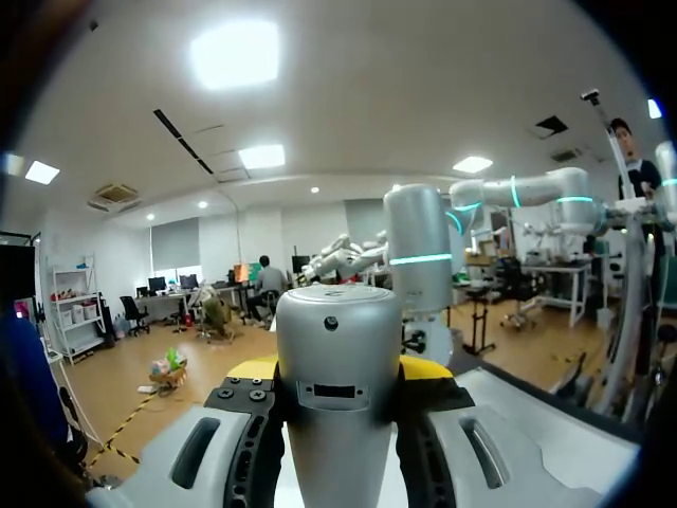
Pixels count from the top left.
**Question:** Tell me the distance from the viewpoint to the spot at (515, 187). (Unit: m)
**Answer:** 0.483 m.

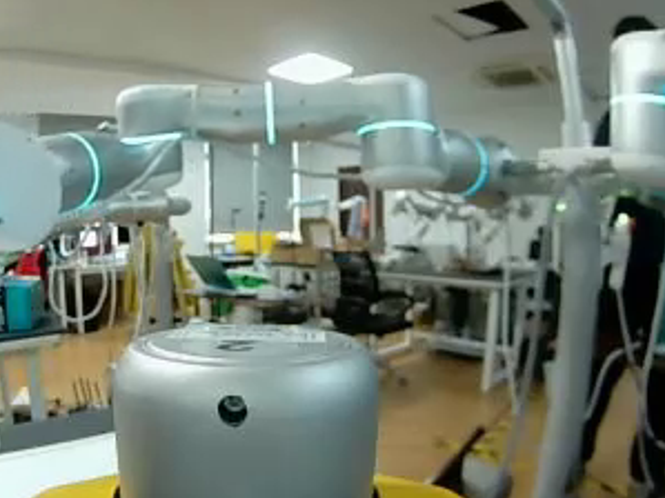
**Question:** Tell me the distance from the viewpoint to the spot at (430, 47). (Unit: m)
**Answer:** 3.694 m.

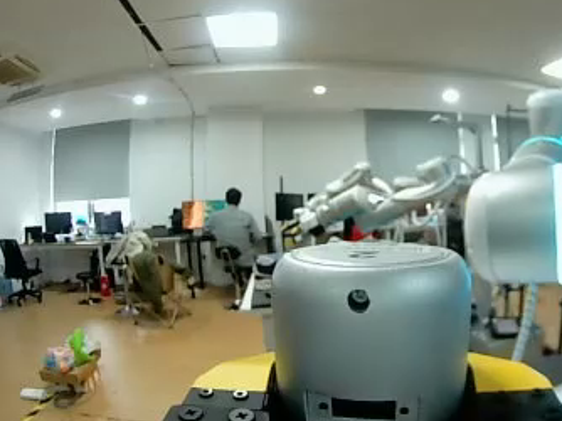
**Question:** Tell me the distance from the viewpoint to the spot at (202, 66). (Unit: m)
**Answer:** 3.613 m.

